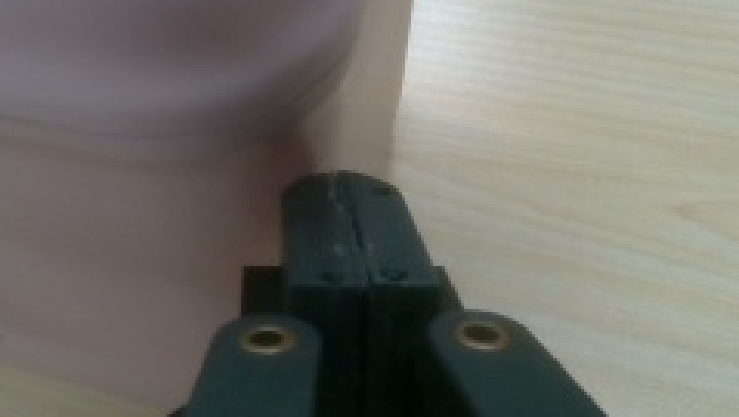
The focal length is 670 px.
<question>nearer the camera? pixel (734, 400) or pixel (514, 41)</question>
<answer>Pixel (734, 400)</answer>
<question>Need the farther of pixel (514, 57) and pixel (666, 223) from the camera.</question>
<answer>Pixel (514, 57)</answer>
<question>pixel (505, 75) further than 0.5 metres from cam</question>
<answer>No</answer>
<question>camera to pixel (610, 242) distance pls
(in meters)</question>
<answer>0.228 metres</answer>
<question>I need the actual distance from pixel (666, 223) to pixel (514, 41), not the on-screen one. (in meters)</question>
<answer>0.097 metres</answer>
